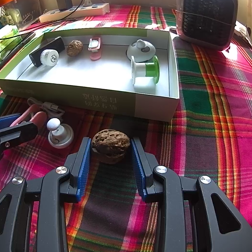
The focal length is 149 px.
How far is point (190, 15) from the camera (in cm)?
19.7
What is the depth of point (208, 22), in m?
0.18
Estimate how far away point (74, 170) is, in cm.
7.9
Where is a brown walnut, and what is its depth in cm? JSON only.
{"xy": [110, 147], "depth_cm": 10.4}
